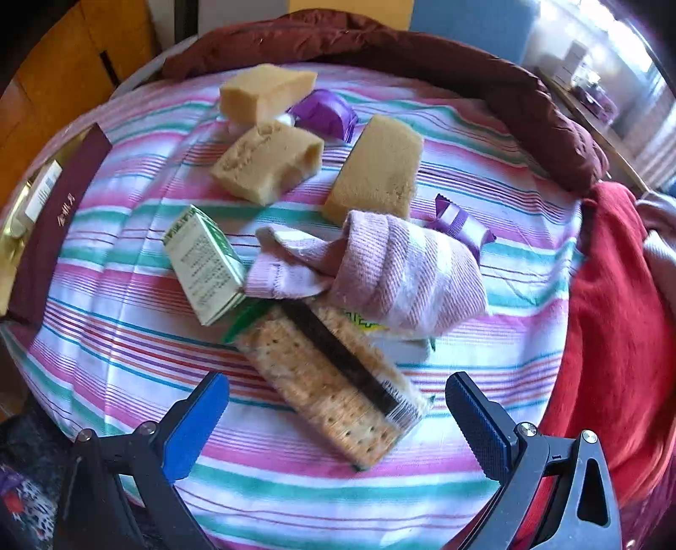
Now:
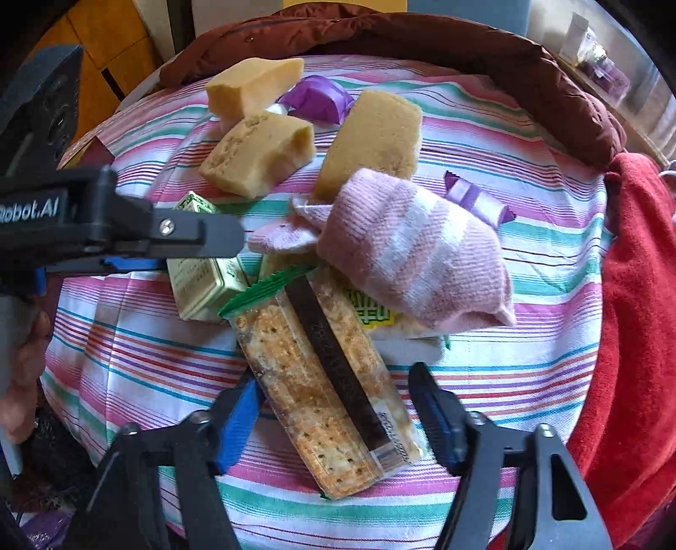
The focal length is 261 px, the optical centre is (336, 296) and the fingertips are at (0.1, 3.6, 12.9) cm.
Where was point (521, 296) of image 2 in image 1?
[496, 308]
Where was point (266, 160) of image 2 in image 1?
[280, 171]
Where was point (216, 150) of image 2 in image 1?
[229, 154]
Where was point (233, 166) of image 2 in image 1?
[247, 172]
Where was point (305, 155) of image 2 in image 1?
[312, 167]
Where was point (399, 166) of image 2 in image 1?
[402, 191]
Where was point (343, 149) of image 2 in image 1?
[354, 170]
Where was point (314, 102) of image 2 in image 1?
[321, 115]
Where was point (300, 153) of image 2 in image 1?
[308, 166]
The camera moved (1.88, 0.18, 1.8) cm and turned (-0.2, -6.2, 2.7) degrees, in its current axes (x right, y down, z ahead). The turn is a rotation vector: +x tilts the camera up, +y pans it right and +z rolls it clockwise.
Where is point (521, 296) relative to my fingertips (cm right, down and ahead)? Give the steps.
Match in image 1: (496, 308)
Lens distortion: too large to triangulate
Estimated depth ~ 13.2 cm
Right of the camera ~ 11.5 cm
Down from the camera ~ 0.0 cm
Offset = (right, down, depth) - fingertips = (11.5, 0.0, 13.2) - (0.1, 3.6, 12.9) = (11.4, -3.6, 0.3) cm
Between the fingers? no
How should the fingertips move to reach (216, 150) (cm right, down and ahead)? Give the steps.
Match in image 1: (229, 154)
Lens distortion: too large to triangulate
Estimated depth ~ 15.0 cm
Right of the camera ~ -8.5 cm
Down from the camera ~ -10.4 cm
Offset = (right, down, depth) - fingertips = (-8.5, -10.4, 15.0) - (0.1, 3.6, 12.9) = (-8.6, -14.0, 2.1) cm
Between the fingers? no
